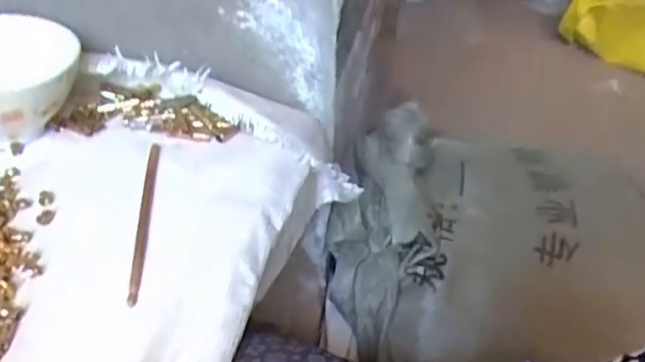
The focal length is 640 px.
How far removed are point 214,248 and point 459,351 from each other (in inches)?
15.25

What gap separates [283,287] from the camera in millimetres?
785

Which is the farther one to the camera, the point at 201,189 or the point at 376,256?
the point at 376,256

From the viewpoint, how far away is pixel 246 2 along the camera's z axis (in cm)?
55.8

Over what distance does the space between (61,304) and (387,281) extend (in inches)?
15.91

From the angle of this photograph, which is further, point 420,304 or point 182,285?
point 420,304

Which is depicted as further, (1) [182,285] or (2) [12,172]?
(2) [12,172]

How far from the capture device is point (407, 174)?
769 millimetres

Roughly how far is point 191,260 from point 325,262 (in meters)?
0.340

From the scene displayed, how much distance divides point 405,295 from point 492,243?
0.132 metres

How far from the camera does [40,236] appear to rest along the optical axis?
47.8 cm

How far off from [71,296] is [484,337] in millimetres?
474

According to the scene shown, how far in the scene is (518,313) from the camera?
0.743 meters

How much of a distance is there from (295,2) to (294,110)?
10.7 centimetres

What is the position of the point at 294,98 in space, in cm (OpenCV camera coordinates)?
(-2.7, -8.0, 61.8)

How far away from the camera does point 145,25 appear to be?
1.905 ft

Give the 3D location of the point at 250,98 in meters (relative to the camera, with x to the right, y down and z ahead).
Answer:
(-0.067, -0.076, 0.593)

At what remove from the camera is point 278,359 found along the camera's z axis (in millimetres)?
410

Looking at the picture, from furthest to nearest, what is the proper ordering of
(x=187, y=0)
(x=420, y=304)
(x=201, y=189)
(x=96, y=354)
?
(x=420, y=304) → (x=187, y=0) → (x=201, y=189) → (x=96, y=354)

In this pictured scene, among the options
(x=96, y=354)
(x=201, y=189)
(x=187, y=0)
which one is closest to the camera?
(x=96, y=354)

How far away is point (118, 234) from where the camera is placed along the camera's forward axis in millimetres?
475

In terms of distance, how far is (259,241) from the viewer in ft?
1.538

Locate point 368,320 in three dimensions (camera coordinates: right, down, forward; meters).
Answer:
(0.053, 0.162, 0.740)
